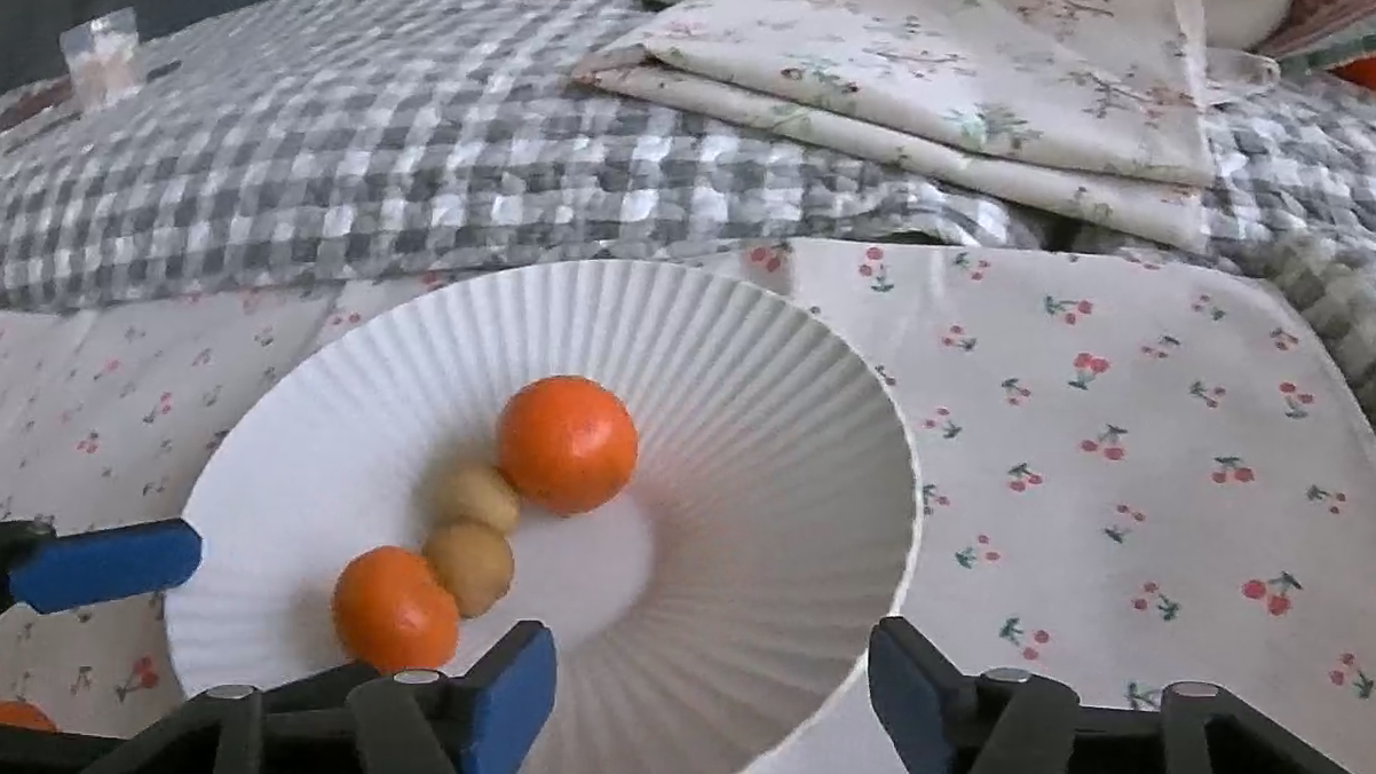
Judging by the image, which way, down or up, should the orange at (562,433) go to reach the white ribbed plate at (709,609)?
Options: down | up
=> down
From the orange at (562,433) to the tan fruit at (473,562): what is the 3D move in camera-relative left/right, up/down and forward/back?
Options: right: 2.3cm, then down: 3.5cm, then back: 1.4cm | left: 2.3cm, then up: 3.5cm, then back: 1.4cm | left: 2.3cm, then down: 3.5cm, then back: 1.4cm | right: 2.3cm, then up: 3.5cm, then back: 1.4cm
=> left: 2.3cm, then down: 3.5cm, then back: 1.4cm
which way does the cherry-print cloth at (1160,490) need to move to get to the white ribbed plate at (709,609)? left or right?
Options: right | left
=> left
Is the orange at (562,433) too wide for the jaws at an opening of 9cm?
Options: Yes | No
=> No
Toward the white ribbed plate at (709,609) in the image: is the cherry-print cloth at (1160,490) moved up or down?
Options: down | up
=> down
